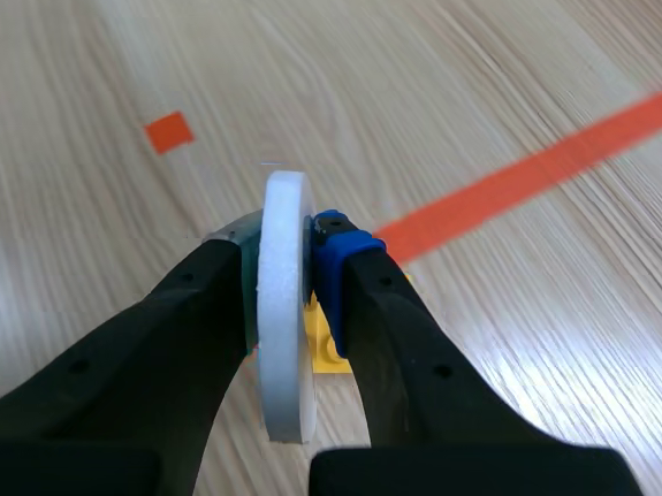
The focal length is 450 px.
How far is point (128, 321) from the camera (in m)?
0.075
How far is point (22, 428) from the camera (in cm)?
5.4
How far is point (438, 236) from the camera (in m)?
0.213
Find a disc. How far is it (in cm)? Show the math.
Pixel: (286, 313)
Edges: (283, 170), (287, 441)
Size in pixels = sqrt((287 - 283)**2 + (441 - 170)**2) = 271 px
Actual size ~ 5.9 cm
Distance from the camera = focal length * actual size / size in pixels = 450 * 5.9 / 271 = 9.8 cm
